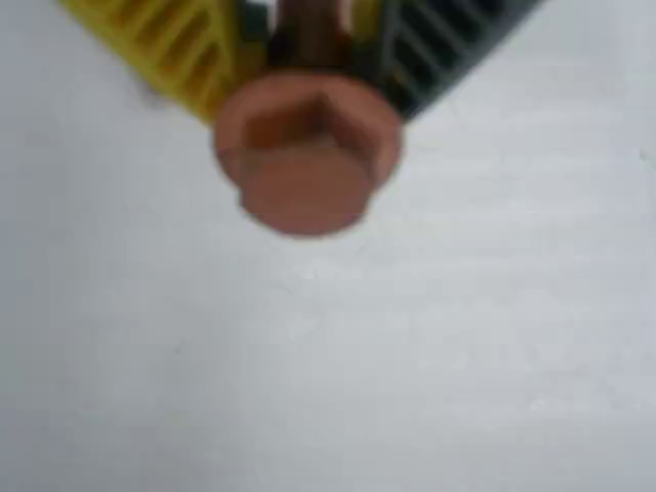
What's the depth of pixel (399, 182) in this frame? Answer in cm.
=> 25.7 cm.
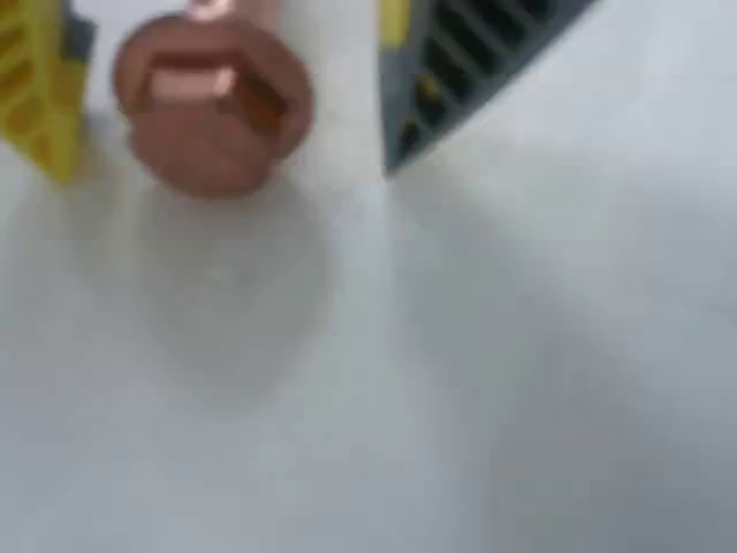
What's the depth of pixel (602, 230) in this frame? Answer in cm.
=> 12.1 cm.
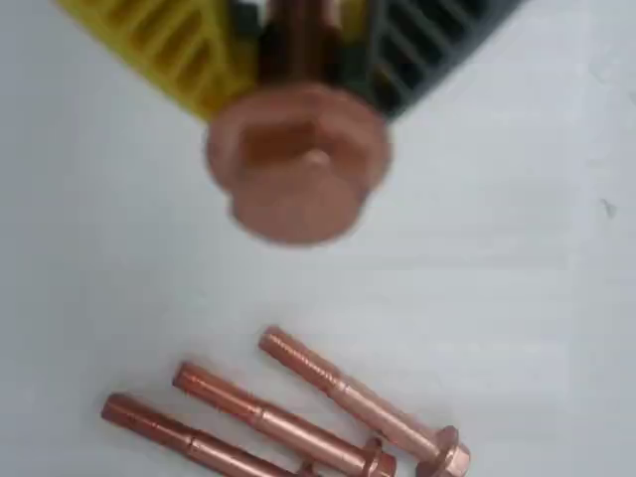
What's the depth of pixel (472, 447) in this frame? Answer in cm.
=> 23.4 cm.
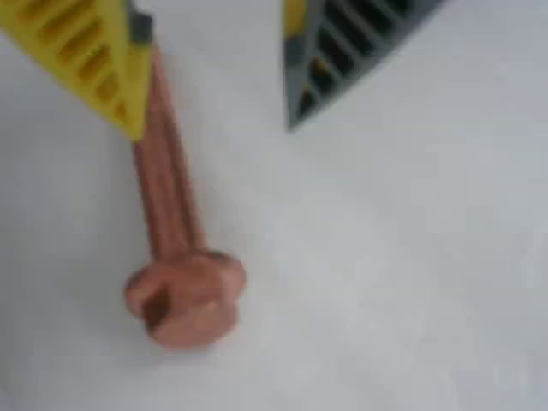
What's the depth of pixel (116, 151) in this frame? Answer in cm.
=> 15.8 cm.
